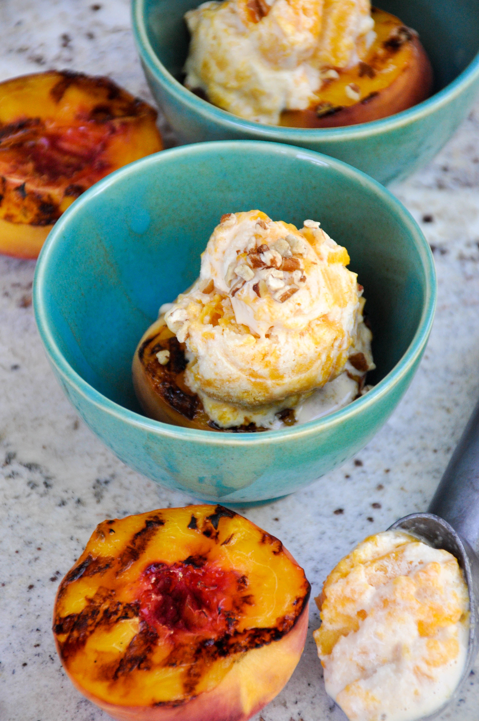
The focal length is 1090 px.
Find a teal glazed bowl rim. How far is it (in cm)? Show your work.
Position in the image: (235, 437)
Edge pixels: (36, 314), (434, 299)
Apparent size = √((434 - 36)² + (314 - 299)²) = 398 px
Actual size ≈ 11.7 cm
Distance = focal length × actual size / apparent size = 1090 × 11.7 / 398 = 32.0 cm
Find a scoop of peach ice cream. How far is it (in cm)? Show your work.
Position in the image: (266, 314)
Edge pixels: (223, 424), (305, 221)
Apparent size = √((305 - 223)² + (424 - 221)²) = 219 px
Actual size ≈ 6.6 cm
Distance = focal length × actual size / apparent size = 1090 × 6.6 / 219 = 32.8 cm
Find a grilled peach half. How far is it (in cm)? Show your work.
Position in the image: (372, 81)
Edge pixels: (288, 126), (421, 47)
Apparent size = √((421 - 288)² + (126 - 47)²) = 155 px
Actual size ≈ 5.4 cm
Distance = focal length × actual size / apparent size = 1090 × 5.4 / 155 = 38.0 cm
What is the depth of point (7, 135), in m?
0.418
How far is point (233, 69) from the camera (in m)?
0.378
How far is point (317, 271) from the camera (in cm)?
32.6
